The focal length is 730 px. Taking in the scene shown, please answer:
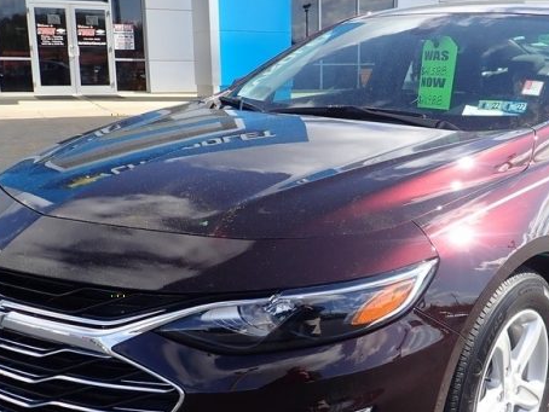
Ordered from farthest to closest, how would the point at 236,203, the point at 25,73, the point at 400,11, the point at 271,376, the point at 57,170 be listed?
the point at 25,73 → the point at 400,11 → the point at 57,170 → the point at 236,203 → the point at 271,376

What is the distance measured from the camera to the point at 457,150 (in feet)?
8.01

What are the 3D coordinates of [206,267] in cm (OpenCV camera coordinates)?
(-17, 16, 186)

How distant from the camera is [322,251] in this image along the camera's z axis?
1880 millimetres

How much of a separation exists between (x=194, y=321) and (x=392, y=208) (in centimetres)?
65

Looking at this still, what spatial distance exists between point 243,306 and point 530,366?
1236 millimetres

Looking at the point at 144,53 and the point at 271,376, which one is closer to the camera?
the point at 271,376

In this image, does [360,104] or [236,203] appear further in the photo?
[360,104]

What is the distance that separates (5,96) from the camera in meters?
20.0

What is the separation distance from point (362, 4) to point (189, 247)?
23349 millimetres

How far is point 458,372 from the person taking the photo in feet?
6.53

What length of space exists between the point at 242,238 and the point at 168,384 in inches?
16.3

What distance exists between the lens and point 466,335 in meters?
1.99

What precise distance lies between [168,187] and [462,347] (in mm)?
995

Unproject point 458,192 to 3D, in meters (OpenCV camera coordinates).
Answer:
(0.56, -0.04, 2.18)

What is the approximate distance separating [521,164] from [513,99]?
0.55 m

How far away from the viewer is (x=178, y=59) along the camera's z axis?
71.7 ft

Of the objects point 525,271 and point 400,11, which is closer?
point 525,271

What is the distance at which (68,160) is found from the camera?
2723 mm

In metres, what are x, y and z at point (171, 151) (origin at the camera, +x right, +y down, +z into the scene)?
(-0.36, -0.19, 2.63)

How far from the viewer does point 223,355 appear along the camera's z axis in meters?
1.78

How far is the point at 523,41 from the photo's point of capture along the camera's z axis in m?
3.15

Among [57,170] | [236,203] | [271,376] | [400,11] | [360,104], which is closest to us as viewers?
[271,376]
